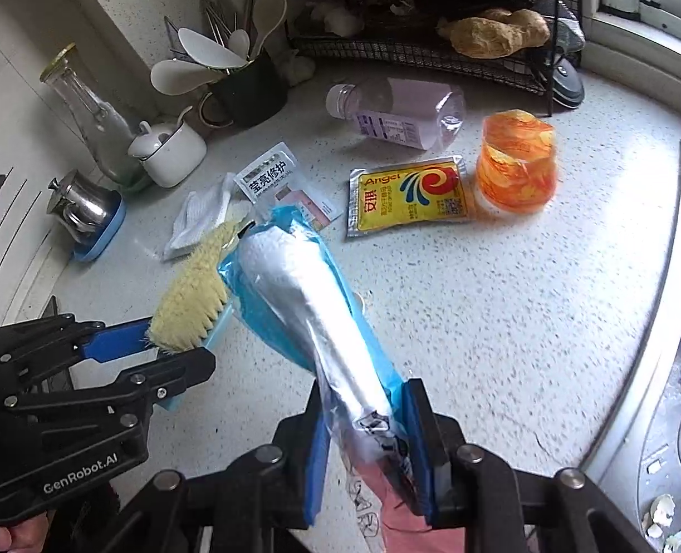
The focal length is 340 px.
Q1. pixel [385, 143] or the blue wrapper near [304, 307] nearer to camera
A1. blue wrapper near [304, 307]

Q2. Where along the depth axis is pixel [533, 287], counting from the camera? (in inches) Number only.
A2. 7.9

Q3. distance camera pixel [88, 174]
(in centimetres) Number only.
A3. 45.5

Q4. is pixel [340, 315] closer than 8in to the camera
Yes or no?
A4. Yes.

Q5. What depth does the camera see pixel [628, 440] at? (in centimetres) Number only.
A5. 13.4

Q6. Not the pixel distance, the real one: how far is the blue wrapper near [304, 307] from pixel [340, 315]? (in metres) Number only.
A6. 0.011

